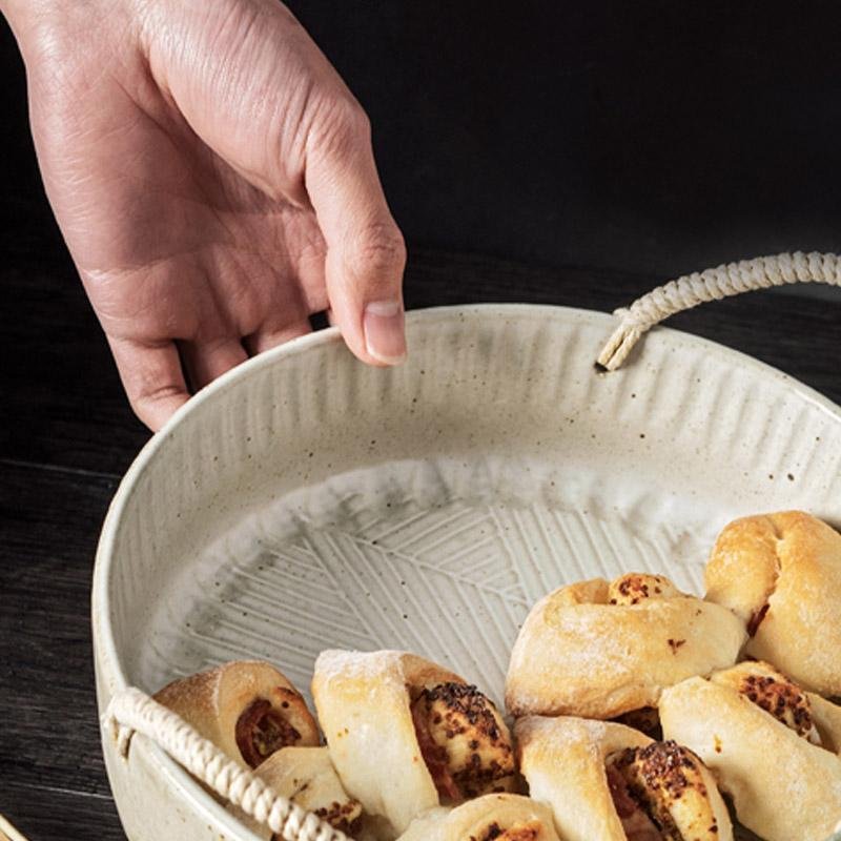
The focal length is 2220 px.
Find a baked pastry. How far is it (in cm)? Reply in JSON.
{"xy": [615, 647], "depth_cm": 60.9}
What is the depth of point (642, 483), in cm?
71.3
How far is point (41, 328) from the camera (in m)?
0.848
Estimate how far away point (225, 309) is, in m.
0.759
